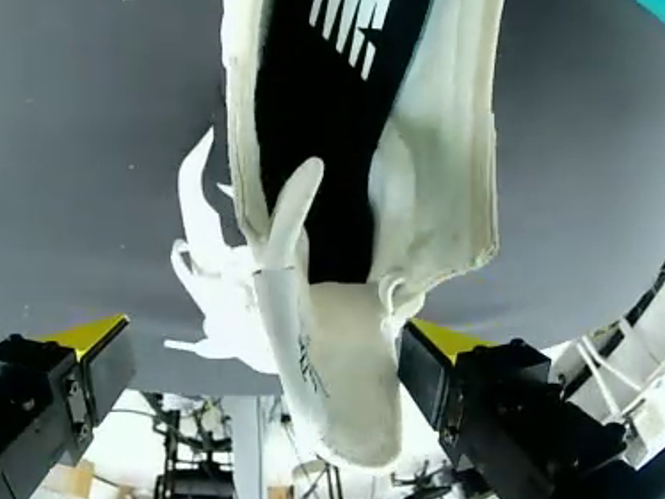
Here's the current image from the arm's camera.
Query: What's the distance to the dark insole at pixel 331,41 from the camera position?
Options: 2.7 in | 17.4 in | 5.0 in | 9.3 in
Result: 5.0 in
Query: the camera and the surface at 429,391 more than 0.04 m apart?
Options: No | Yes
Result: Yes
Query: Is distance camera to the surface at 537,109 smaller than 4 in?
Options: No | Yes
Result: No
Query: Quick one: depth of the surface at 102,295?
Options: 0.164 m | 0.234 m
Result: 0.234 m
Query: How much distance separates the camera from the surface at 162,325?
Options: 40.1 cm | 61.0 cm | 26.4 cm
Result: 26.4 cm
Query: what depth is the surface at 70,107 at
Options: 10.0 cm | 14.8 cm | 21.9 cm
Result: 14.8 cm
